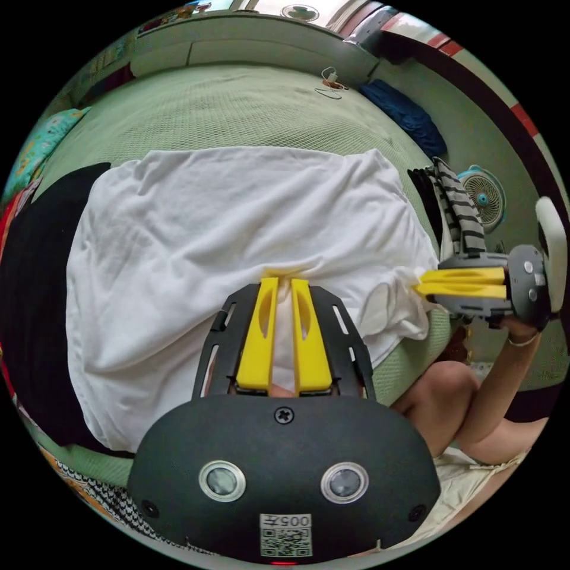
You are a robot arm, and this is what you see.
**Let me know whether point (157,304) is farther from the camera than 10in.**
Nope

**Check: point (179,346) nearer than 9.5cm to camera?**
Nope

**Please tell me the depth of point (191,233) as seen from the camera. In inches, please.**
7.2in

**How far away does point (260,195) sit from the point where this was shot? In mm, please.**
223mm

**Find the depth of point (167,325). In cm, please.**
15.2cm

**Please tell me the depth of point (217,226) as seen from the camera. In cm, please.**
19.5cm

